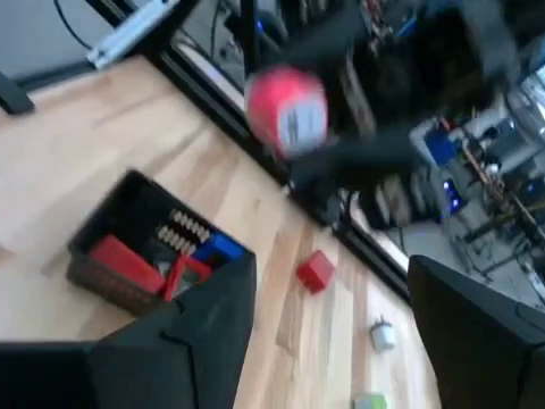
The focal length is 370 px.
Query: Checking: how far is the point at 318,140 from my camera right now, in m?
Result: About 0.187 m.
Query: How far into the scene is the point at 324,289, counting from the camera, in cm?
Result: About 51.8 cm.
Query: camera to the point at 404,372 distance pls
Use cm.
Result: About 57.7 cm.
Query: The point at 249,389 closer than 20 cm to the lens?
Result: No.
